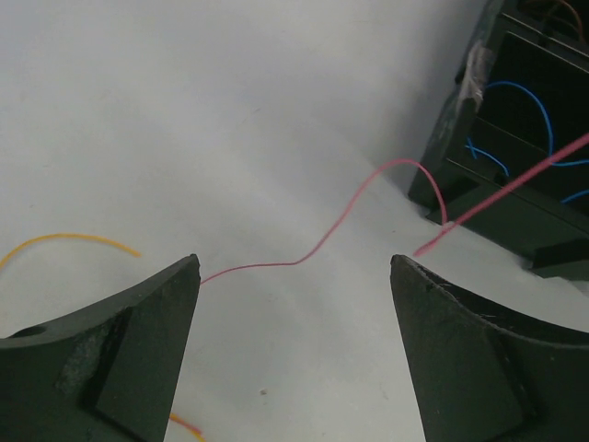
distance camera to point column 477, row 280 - 27.0 centimetres
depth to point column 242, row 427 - 22.3 centimetres
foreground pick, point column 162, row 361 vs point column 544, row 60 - point column 162, row 361
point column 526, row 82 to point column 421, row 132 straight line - 8.0 centimetres
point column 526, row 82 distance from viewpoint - 25.8 centimetres
